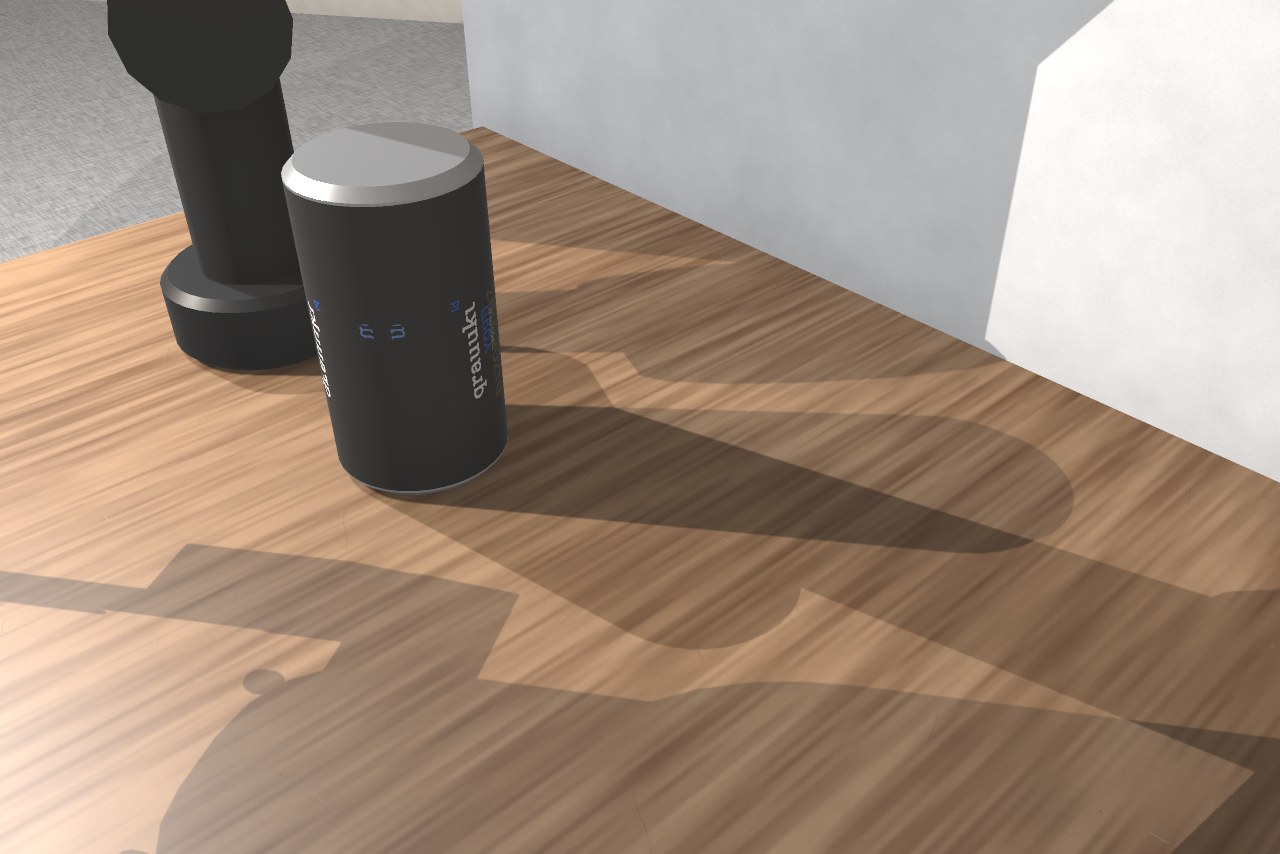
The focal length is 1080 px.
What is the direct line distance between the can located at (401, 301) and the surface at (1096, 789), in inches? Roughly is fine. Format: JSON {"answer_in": 10}
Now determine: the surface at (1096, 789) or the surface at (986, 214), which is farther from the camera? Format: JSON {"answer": "surface at (986, 214)"}
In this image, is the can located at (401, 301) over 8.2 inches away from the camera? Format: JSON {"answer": true}
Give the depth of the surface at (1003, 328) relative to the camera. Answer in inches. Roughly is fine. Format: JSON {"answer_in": 19}
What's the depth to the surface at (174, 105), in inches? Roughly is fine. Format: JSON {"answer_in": 17}
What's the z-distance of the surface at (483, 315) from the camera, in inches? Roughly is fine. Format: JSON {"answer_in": 15}
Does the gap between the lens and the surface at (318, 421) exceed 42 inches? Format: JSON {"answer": false}
